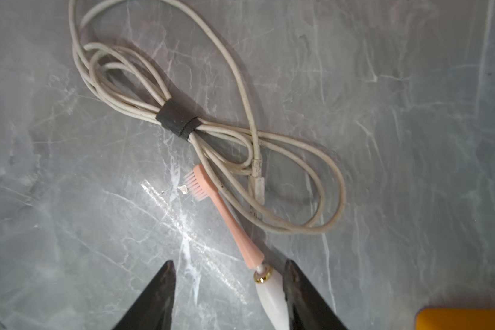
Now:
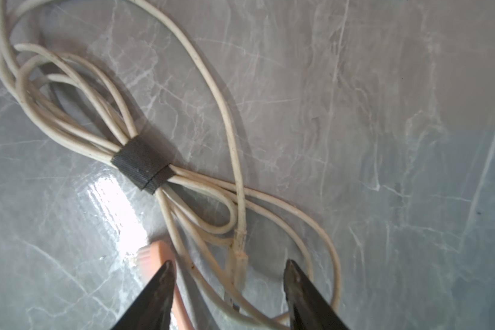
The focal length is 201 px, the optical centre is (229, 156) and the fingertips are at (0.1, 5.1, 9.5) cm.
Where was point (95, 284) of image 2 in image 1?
[162, 213]
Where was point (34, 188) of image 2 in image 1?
[106, 152]
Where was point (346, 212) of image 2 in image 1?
[350, 108]
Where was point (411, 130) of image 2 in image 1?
[397, 17]
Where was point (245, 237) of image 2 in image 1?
[261, 164]
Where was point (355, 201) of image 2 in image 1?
[357, 96]
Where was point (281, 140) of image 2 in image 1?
[276, 63]
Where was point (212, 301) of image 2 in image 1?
[246, 214]
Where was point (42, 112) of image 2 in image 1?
[107, 89]
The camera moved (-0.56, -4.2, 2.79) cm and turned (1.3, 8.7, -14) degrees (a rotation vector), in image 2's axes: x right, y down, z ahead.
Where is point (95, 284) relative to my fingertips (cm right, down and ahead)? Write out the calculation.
Match in image 1: (162, 213)
Lens distortion: small
With the camera's turn undone = (162, 213) rotated by (-1.3, -8.7, 14) degrees = (112, 199)
Disparity in y = 199 - 284 = -85 px
Pixels from centre = 199 - 156 = 43 px
Depth = (focal length * move down - pixels from centre * move ahead) / disparity = (201 * (-4.2) - 43 * 2.79) / (-85) = (-844.2 - 119.97) / (-85) = -964.17 / (-85) = 11.3 cm
Right of the camera ≈ -7.6 cm
Down from the camera ≈ 6.7 cm
From the fingertips = (right, down, depth) - fingertips = (-7.6, 6.7, 11.3) - (0.1, 5.1, 9.5) = (-7.7, 1.6, 1.8) cm
Between the fingers? no
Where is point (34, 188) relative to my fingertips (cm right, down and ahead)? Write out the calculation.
Match in image 1: (106, 152)
Lens distortion: small
With the camera's turn undone = (106, 152) rotated by (-1.3, -8.7, 14) degrees = (65, 119)
Disparity in y = 119 - 188 = -69 px
Pixels from centre = 119 - 156 = -37 px
Depth = (focal length * move down - pixels from centre * move ahead) / disparity = (201 * (-4.2) - (-37) * 2.79) / (-69) = (-844.2 - (-103.23)) / (-69) = -740.97 / (-69) = 10.7 cm
Right of the camera = (x - centre x) * depth / focal length = (34 - 229) * 10.7 / 201 = -10.4 cm
Down from the camera = (y - centre y) * depth / focal length = (188 - 156) * 10.7 / 201 = 1.7 cm
From the fingertips = (right, down, depth) - fingertips = (-10.4, 1.7, 10.7) - (0.1, 5.1, 9.5) = (-10.5, -3.4, 1.2) cm
Between the fingers? no
